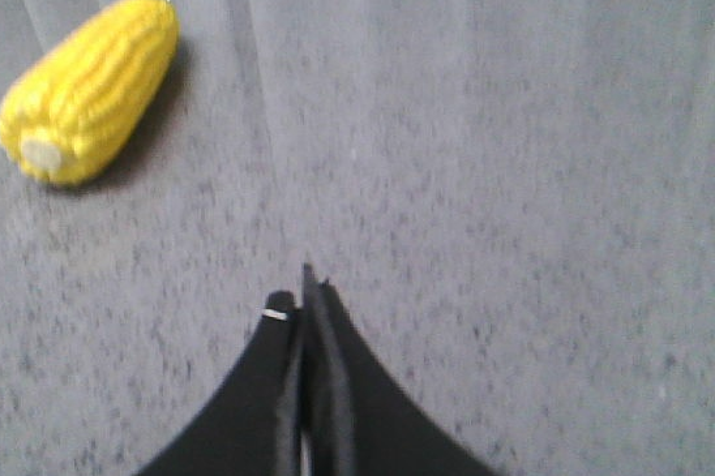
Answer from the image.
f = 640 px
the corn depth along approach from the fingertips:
17.2 centimeters.
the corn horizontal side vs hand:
Left.
